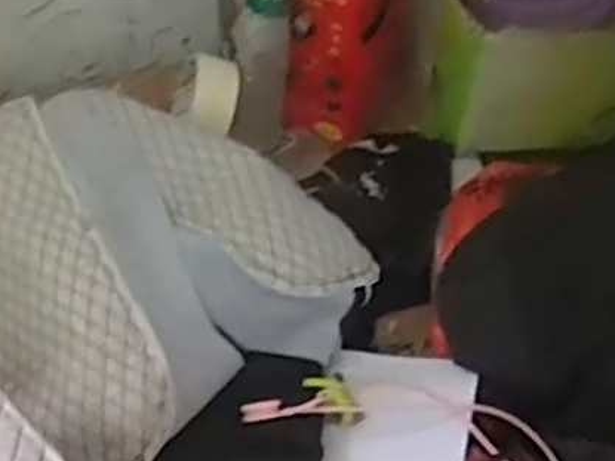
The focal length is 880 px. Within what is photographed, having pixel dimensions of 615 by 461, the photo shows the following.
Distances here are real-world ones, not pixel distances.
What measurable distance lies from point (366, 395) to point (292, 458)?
86 millimetres

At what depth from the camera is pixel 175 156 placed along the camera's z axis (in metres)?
0.69

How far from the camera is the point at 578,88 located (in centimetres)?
76.7

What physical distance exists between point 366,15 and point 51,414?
1.507 ft

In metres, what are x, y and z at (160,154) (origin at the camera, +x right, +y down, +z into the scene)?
(-0.117, -0.058, 0.692)

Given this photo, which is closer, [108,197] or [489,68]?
[108,197]

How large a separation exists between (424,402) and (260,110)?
35.5cm

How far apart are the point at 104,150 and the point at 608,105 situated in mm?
424

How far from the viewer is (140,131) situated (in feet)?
2.30

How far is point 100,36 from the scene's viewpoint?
0.94 meters

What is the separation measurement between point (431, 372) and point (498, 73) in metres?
0.26

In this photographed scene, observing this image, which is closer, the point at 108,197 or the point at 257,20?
the point at 108,197

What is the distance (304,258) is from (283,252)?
1.5 centimetres

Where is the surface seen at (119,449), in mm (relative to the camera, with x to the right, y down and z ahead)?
(-119, 138, 535)

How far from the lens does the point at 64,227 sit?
1.930 ft

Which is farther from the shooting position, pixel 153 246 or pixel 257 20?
pixel 257 20

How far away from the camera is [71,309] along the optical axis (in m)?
0.56

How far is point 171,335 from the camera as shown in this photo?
609 mm

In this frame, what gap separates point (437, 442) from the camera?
0.60m

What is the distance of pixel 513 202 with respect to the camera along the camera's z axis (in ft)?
2.27

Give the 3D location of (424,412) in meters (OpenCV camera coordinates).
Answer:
(0.080, 0.129, 0.618)
